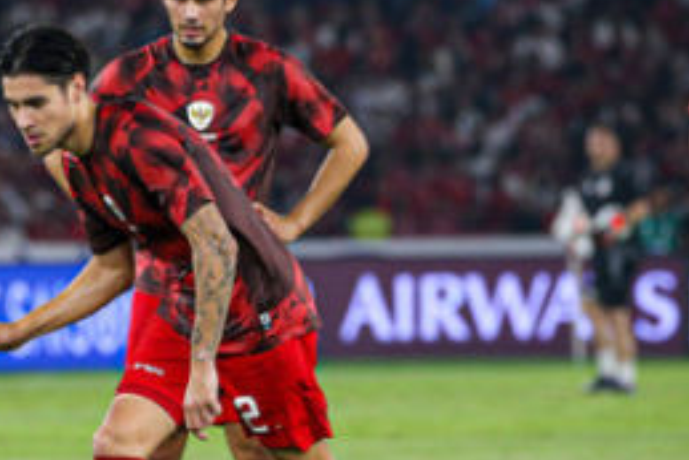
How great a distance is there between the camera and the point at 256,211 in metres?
16.3

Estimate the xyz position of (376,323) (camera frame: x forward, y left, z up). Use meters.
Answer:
(58.69, -0.42, -1.22)

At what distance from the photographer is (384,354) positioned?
193 feet

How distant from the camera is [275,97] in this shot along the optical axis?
1806 cm

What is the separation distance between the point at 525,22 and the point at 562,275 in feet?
48.7

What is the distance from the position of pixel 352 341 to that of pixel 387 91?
38.3 ft

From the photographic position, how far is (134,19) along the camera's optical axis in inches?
2800

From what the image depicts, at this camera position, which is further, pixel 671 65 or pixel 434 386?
pixel 671 65

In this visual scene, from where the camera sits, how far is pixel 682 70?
228 feet

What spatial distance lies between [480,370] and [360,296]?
3449 millimetres

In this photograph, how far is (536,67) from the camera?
70443 mm

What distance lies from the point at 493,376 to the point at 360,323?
558 centimetres

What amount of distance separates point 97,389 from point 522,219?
1509 centimetres

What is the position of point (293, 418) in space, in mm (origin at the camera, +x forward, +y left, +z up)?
(15511, 175, -655)

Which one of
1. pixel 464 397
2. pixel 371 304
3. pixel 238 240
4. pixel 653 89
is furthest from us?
pixel 653 89

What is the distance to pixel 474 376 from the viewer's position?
176 ft

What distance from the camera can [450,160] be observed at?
224 feet

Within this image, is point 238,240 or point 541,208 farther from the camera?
point 541,208

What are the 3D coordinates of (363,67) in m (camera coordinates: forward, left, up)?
(70.41, -0.29, 2.55)

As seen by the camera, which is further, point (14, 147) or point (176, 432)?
point (14, 147)

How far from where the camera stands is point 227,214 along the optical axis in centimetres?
1519

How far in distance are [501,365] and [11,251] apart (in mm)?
6586

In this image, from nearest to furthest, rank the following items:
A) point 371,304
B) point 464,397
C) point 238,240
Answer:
point 238,240 → point 464,397 → point 371,304
